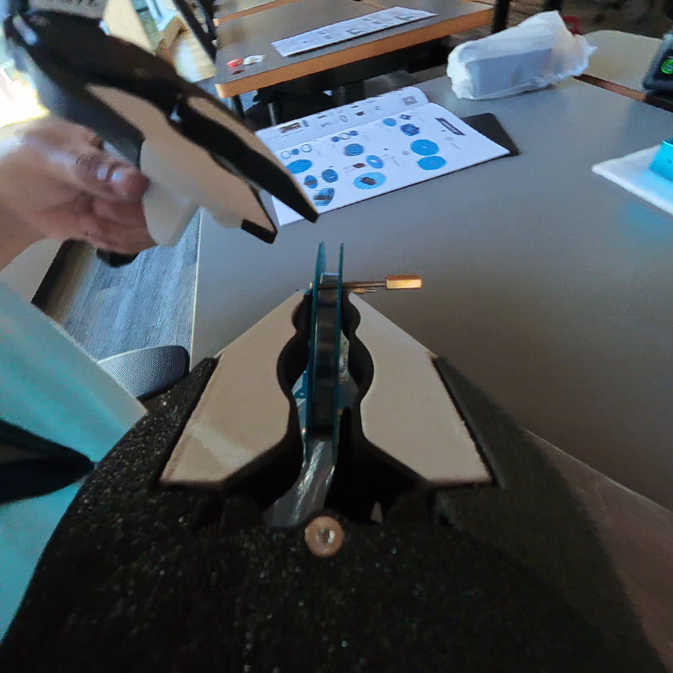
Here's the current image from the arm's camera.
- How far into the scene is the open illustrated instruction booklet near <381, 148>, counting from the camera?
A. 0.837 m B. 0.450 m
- B. 0.450 m
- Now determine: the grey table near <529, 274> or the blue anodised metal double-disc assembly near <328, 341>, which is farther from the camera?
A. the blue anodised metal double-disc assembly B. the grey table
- B. the grey table
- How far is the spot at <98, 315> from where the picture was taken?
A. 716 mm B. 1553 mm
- B. 1553 mm
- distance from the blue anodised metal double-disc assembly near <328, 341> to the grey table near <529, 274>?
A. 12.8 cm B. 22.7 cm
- B. 22.7 cm
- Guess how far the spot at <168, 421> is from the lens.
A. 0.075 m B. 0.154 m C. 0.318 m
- A. 0.075 m
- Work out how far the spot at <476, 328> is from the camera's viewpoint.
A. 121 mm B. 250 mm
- B. 250 mm
